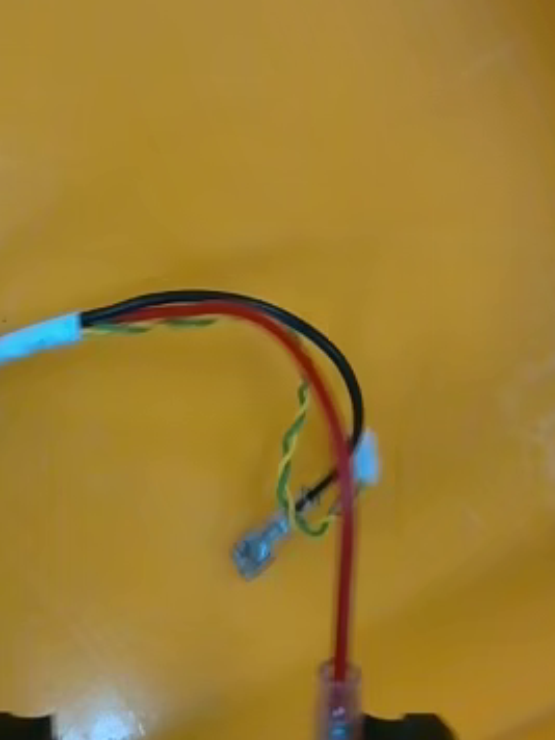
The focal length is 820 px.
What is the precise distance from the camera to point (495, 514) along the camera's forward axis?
0.171 meters

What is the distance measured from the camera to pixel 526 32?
0.144 metres

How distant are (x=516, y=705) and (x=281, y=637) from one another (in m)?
0.055

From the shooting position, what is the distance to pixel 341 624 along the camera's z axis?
0.572 feet

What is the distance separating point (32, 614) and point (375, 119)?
117mm

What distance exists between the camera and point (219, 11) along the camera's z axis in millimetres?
136

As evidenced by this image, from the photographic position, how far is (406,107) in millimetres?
145

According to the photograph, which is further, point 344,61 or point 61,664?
point 61,664

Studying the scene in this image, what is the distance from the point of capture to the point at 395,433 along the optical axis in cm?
16.3

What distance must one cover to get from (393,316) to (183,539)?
6.0cm

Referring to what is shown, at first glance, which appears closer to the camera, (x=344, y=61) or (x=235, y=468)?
(x=344, y=61)

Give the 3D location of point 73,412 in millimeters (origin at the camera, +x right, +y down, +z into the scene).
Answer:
(-39, 8, 154)

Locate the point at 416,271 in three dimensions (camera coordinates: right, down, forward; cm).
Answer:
(2.6, -1.8, 15.4)

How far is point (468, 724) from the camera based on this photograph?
0.610 feet

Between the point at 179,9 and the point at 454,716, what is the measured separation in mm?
155

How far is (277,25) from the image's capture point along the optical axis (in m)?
0.138

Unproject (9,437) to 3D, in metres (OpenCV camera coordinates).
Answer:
(-0.051, 0.013, 0.154)

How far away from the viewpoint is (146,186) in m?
0.143

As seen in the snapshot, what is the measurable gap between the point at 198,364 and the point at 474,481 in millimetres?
61

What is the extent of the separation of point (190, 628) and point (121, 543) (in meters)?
0.024
